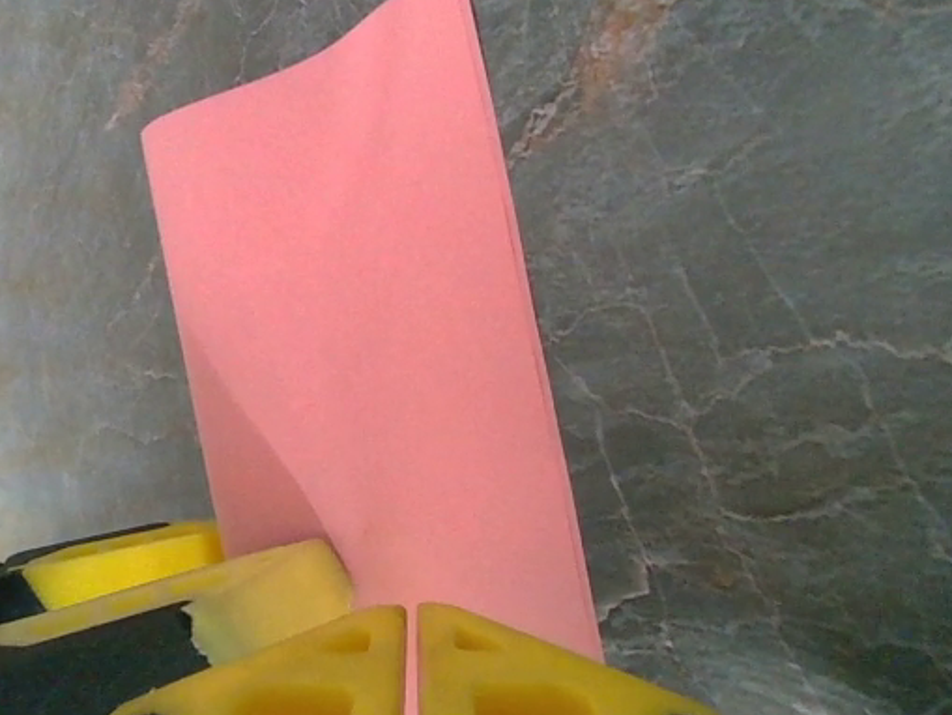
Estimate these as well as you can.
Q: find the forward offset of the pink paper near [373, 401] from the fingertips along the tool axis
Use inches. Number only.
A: 2.3
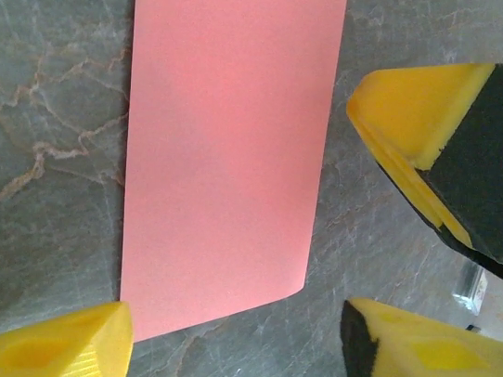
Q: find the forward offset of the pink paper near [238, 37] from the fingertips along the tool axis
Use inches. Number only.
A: 3.0
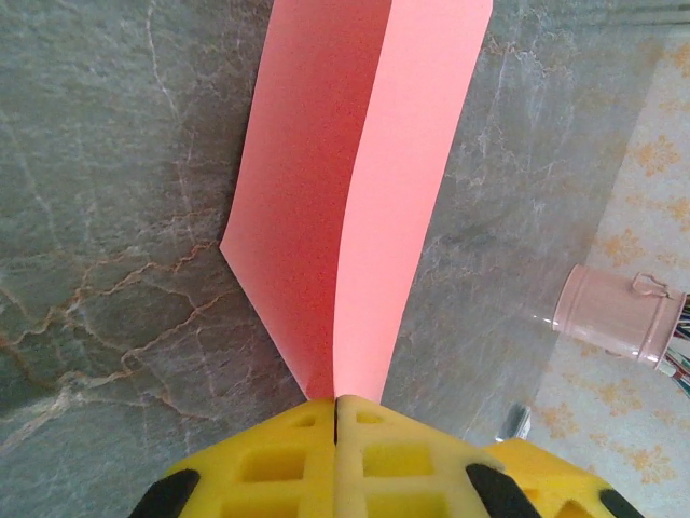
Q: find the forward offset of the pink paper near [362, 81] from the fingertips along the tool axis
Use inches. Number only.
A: 0.5
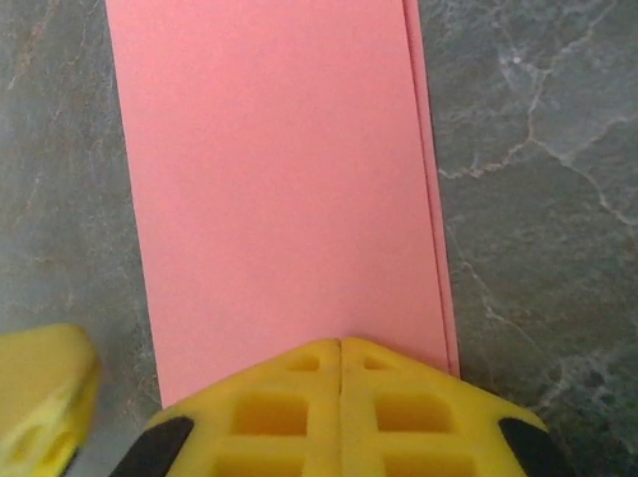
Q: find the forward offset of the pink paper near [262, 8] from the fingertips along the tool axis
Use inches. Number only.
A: 0.8
